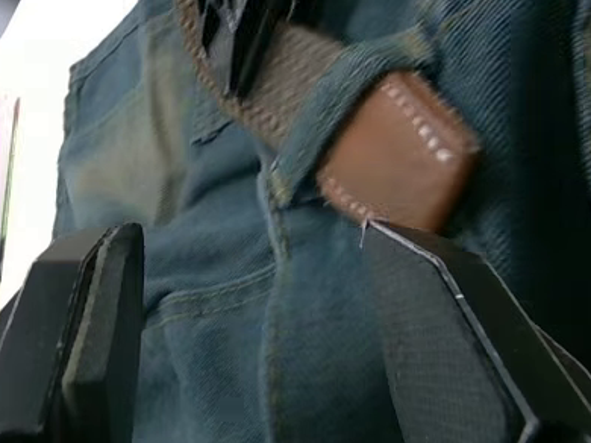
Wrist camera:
Q: Depth difference? pixel column 337, row 14 vs. pixel column 449, row 428.
[a] 17.0 cm
[b] 9.6 cm
[c] 29.9 cm
A: [b]
Q: Depth difference? pixel column 522, row 62 vs. pixel column 428, row 302.
[a] 3.3 cm
[b] 5.1 cm
A: [a]
Q: Depth difference? pixel column 270, row 419 vs. pixel column 128, row 267.
[a] 7.6 cm
[b] 1.9 cm
[c] 3.8 cm
[d] 15.3 cm
A: [c]
Q: How far apart, point to point, are pixel column 449, row 428 and pixel column 128, row 267?
[a] 4.4 cm
[b] 7.8 cm
[c] 13.8 cm
[d] 24.3 cm
A: [a]
Q: How far from pixel column 270, row 419 is pixel column 522, row 62?
[a] 1.8 cm
[b] 8.0 cm
[c] 3.8 cm
A: [b]
Q: What depth would a depth sensor at the camera report for pixel column 323, row 396?
[a] 11.4 cm
[b] 6.4 cm
[c] 35.7 cm
[d] 20.1 cm
A: [a]
